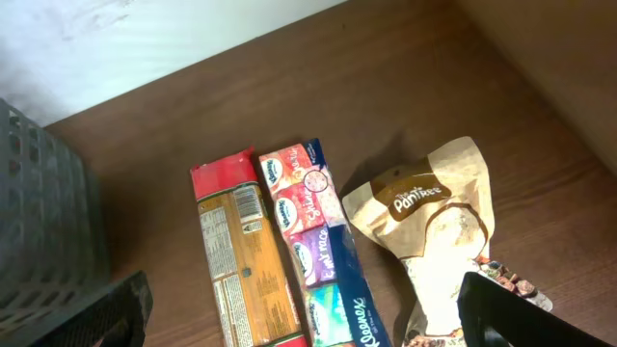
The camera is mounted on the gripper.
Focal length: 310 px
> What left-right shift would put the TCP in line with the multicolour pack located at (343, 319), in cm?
right 3.3 centimetres
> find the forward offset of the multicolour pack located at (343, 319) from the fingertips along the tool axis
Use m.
approx. 0.128 metres
